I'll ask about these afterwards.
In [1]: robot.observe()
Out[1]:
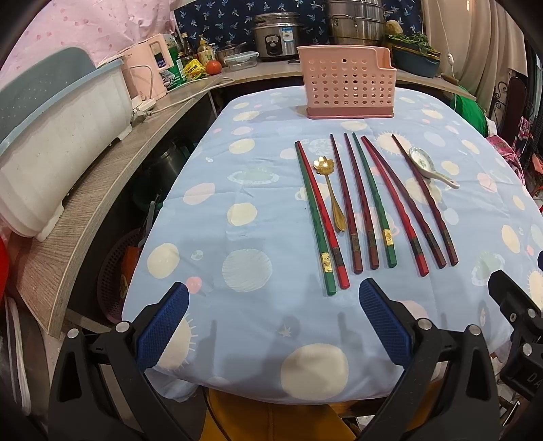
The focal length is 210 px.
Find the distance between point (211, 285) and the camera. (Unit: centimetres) 18.7 cm
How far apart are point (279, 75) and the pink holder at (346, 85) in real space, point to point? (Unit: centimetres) 37.0 cm
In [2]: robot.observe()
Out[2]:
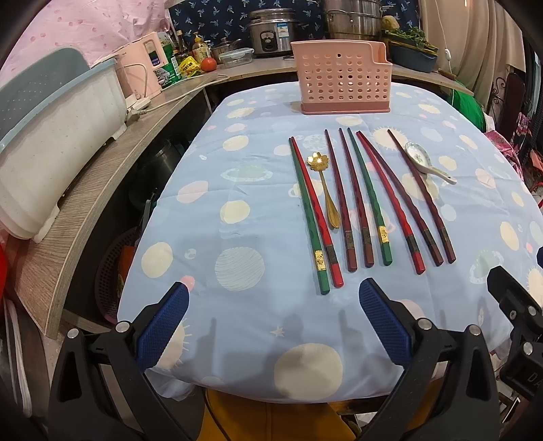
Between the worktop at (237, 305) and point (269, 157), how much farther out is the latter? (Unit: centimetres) 12.0 cm
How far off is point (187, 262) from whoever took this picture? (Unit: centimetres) 20.3 cm
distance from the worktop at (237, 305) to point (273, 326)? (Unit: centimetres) 3.6 cm
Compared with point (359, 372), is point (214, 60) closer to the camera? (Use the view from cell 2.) no
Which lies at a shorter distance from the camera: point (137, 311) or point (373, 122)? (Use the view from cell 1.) point (137, 311)
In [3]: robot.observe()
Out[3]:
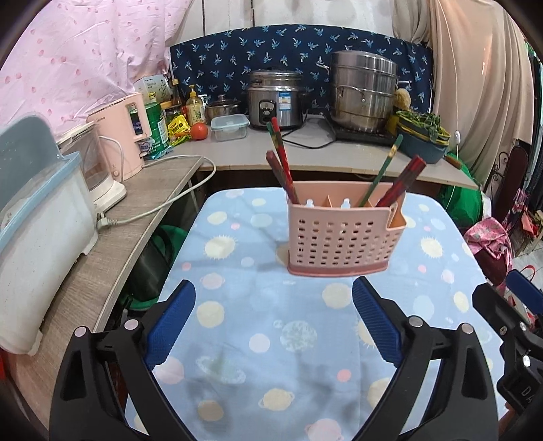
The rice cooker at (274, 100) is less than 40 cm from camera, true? no
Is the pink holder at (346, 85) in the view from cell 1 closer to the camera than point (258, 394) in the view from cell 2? no
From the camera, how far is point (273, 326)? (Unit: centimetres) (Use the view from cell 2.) 15.2 cm
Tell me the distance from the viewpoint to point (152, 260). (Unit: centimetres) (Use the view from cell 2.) 21.1 cm
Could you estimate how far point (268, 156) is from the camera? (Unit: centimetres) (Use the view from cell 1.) 30.4 cm
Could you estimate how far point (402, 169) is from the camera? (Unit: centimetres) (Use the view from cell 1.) 24.1 cm
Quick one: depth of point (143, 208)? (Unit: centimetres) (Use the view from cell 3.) 39.9 cm
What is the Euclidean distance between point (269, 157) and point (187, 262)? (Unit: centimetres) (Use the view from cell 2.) 17.9 cm
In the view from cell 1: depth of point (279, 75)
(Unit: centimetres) 56.7 cm
